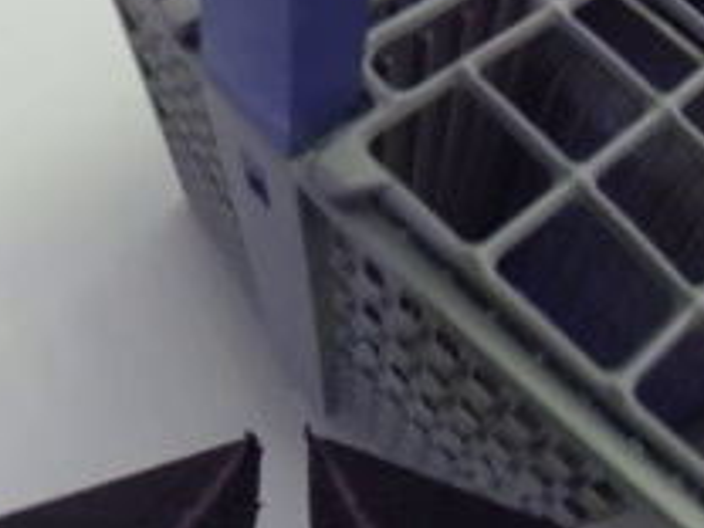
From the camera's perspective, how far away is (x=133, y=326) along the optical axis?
20.3cm

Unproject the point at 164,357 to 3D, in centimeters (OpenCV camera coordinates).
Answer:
(-5.0, 2.5, 20.0)

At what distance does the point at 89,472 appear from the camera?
185 millimetres

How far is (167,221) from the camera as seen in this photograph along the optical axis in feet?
0.72

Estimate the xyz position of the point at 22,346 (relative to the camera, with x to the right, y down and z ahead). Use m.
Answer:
(-0.092, 0.024, 0.200)

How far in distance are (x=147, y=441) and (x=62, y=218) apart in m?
0.07

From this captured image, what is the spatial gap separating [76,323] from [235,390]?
0.164ft

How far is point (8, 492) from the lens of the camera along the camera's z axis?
181 mm

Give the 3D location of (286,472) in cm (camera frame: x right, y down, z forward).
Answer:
(-1.6, 5.2, 18.6)

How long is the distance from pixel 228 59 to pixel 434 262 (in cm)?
3.5

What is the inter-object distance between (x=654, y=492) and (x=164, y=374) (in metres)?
0.15

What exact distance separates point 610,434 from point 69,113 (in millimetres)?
210

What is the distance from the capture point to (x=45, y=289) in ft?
0.68

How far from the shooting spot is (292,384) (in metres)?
0.19

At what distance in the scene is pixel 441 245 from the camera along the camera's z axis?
85 millimetres

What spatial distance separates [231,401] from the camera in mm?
194

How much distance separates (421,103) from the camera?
92 millimetres

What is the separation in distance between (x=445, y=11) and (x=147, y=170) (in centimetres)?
14.8
